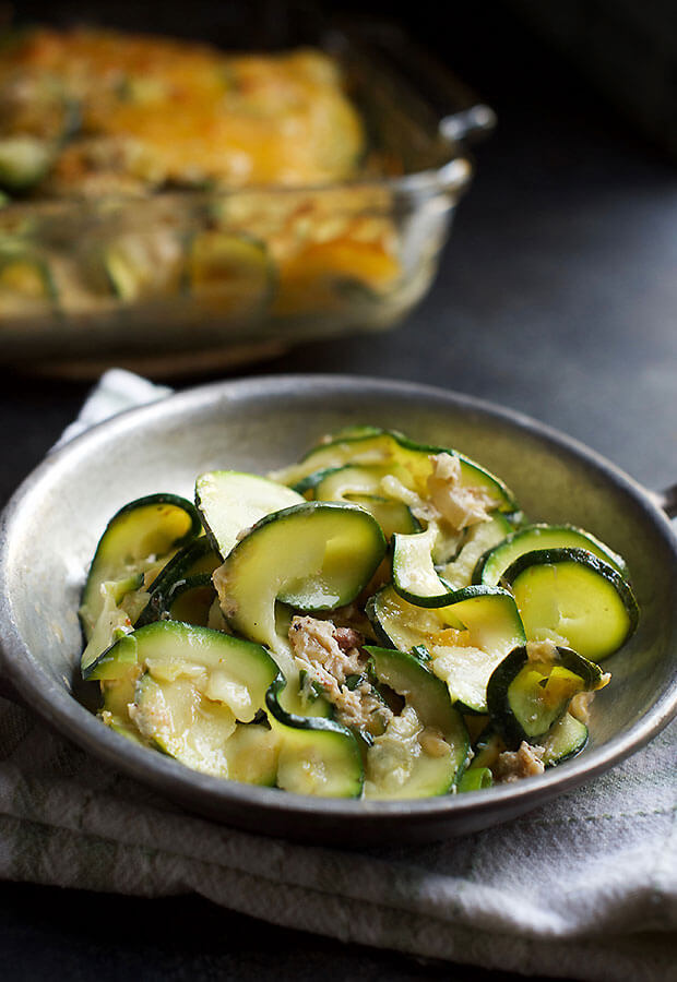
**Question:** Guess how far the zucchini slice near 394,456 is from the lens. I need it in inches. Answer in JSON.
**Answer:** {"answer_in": 18.1}

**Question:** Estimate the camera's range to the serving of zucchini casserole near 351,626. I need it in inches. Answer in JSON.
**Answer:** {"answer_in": 16.2}

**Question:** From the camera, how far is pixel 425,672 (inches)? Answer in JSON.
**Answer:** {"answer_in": 15.4}

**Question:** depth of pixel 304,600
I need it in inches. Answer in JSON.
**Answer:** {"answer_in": 16.0}

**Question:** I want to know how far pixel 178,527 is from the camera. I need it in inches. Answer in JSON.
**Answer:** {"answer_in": 17.5}

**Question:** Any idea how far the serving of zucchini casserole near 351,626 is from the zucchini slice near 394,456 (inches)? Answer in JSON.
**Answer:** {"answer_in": 2.6}

